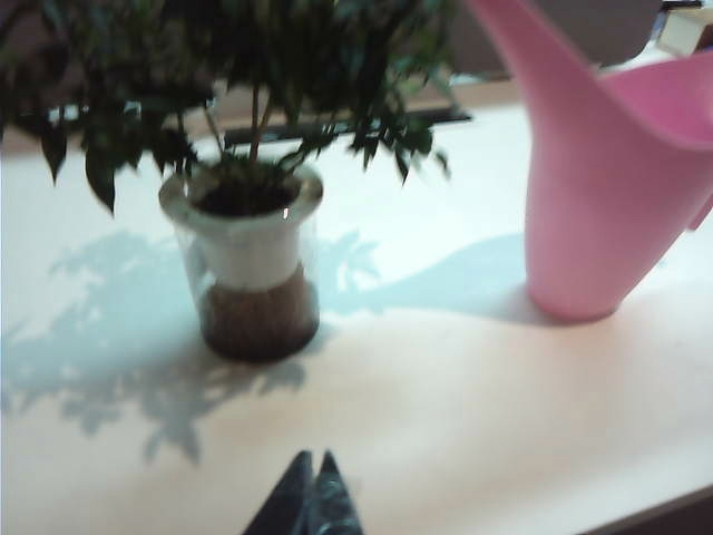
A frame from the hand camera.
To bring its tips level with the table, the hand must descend 23cm.
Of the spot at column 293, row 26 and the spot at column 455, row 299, the spot at column 455, row 299 is lower.
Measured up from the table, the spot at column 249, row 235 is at 13cm.
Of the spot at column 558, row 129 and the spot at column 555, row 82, the spot at column 558, row 129 is lower.
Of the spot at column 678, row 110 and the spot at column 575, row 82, the spot at column 575, row 82 is higher.
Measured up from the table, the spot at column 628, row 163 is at 16cm.
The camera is 32cm above the table.
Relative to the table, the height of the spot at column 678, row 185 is 15cm.
